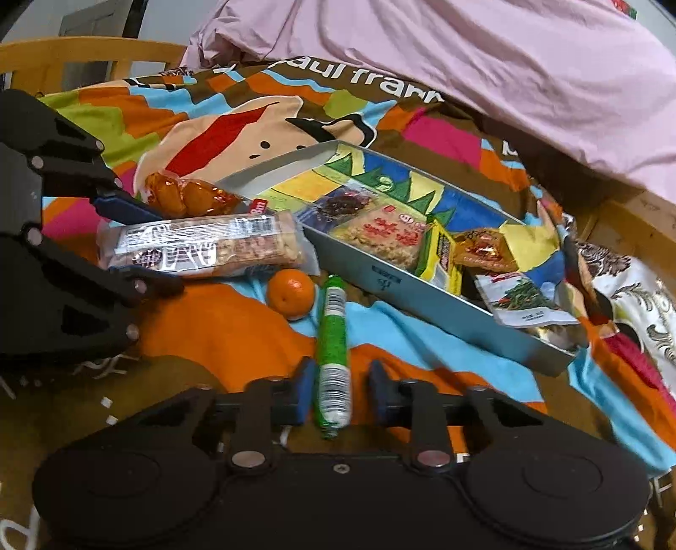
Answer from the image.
**Please compare the surface at (145,282) and the surface at (314,64) and say which is nearer to the camera. Answer in JSON.**
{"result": "surface at (145,282)"}

**How far from the camera would you say the surface at (471,90) is? In millimeters, please. Answer in JSON.**
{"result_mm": 511}

**I want the one farther from the camera, the surface at (248,413) or the surface at (339,113). Answer in JSON.**
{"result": "surface at (339,113)"}

**please estimate depth for the surface at (217,383)
In millimeters, please. Answer in JSON.**
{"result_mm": 132}

**Tell me the distance between the camera and the surface at (578,119). In millimeters, please. Answer in JSON.**
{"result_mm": 432}

**distance the surface at (471,90) and the surface at (339,113)
In millimeters, please. Answer in JSON.**
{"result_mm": 299}

